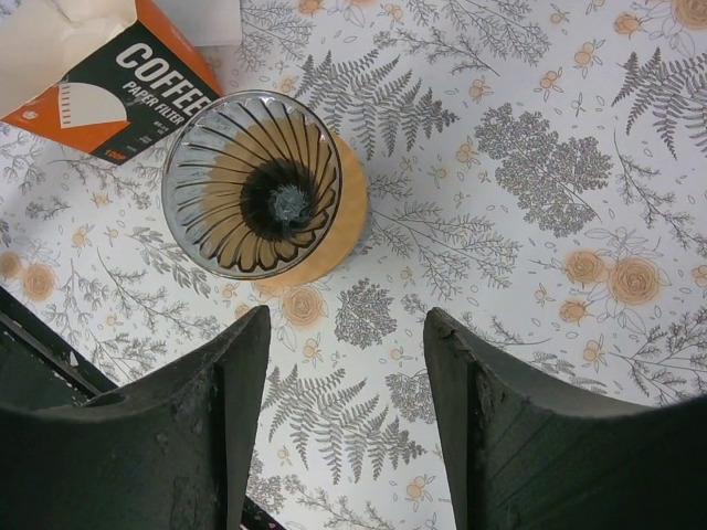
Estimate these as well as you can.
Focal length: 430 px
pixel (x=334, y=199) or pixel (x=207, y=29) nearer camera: Pixel (x=334, y=199).
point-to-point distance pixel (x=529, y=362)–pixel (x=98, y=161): 46.7 cm.
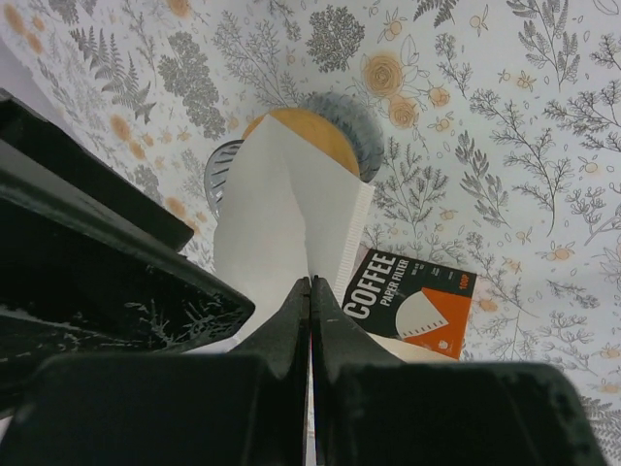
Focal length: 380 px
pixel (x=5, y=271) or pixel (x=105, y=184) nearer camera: Pixel (x=5, y=271).
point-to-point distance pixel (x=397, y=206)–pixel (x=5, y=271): 39.5 cm.
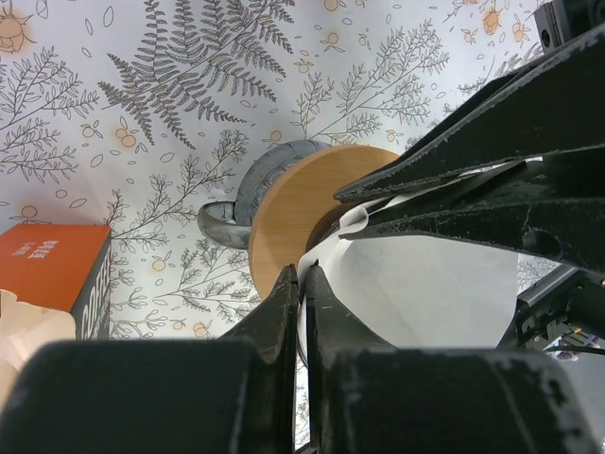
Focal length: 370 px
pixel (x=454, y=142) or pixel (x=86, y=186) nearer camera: Pixel (x=454, y=142).
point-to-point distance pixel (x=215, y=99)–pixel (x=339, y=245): 17.0 cm.
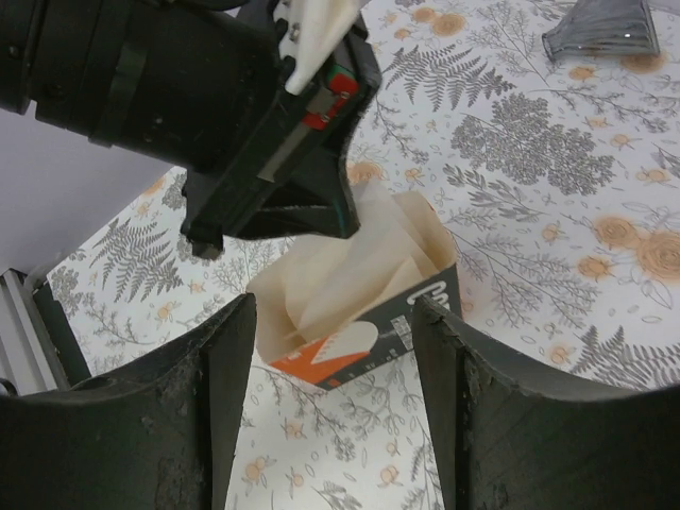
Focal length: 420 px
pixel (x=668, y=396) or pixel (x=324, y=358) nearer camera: Pixel (x=668, y=396).
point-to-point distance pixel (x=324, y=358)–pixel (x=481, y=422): 21.6 cm.
